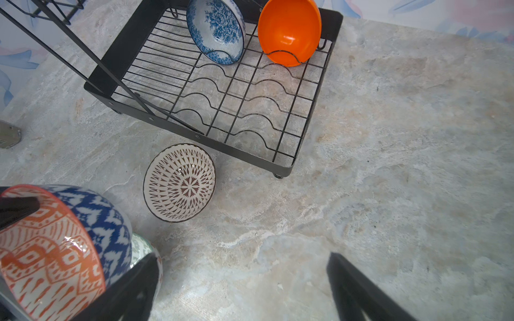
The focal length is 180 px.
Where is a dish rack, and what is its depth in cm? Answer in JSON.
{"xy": [241, 107], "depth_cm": 35.4}
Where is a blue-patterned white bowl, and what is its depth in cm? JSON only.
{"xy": [215, 17], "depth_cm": 35.2}
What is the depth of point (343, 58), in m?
0.36
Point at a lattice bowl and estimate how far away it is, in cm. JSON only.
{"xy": [179, 184], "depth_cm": 31.6}
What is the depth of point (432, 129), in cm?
30.3
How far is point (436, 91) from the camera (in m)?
0.32
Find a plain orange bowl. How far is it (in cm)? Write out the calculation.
Location: (290, 19)
Opposite edges: (258, 33), (320, 33)
Span in the image = 320 - 258 = 62 px
Physical span: about 11.0 cm
Depth = focal length * physical span / span in the image = 180 * 11.0 / 62 = 31.9 cm
